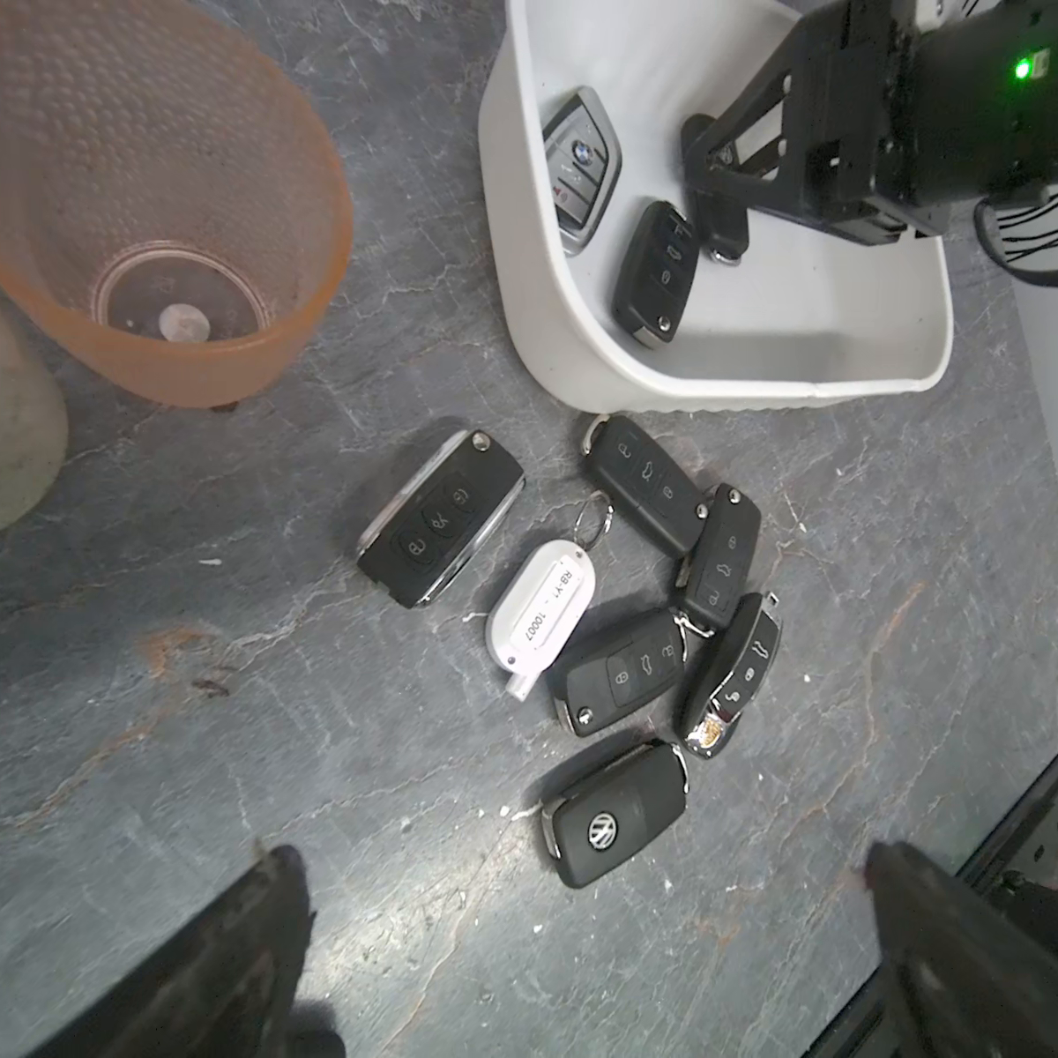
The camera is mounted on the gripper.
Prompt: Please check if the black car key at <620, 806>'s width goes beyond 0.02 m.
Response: Yep.

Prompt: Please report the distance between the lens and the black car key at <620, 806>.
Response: About 0.234 m.

